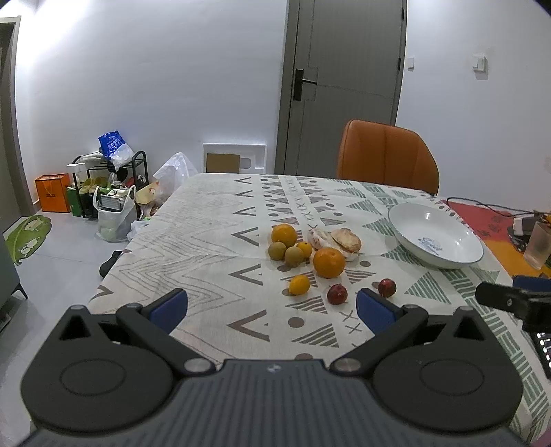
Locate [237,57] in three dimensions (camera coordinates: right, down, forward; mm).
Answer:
(-246, -1191, 1465)

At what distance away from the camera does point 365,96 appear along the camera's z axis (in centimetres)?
162.0

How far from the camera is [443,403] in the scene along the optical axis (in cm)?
3.8

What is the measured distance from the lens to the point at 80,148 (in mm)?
1671

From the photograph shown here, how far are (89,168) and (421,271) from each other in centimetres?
221.0

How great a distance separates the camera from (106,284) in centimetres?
28.0

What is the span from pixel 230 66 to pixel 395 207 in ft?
5.210

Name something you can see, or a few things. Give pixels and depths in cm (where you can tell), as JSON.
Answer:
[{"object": "small tangerine", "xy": [299, 284], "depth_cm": 30.7}, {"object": "orange chair", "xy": [387, 156], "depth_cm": 93.1}, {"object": "glass", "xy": [538, 244]}, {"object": "empty white bowl", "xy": [434, 233], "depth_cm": 46.0}, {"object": "patterned tablecloth", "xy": [207, 241], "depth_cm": 38.8}, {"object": "rack", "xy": [134, 164], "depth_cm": 162.3}]

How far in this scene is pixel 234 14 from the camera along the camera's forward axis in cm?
128.4

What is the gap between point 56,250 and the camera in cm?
140.9

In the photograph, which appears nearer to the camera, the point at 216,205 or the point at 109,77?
the point at 216,205

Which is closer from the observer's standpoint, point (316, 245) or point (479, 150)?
point (316, 245)

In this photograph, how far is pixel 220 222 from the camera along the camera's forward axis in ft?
1.441

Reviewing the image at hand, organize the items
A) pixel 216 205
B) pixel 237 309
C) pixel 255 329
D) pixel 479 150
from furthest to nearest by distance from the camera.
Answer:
pixel 479 150, pixel 216 205, pixel 237 309, pixel 255 329

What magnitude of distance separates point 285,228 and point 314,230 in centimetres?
6.3

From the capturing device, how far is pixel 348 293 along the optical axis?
319 millimetres

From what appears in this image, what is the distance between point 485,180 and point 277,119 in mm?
1388

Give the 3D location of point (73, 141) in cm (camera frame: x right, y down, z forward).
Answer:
(-174.7, -77.9, 162.7)
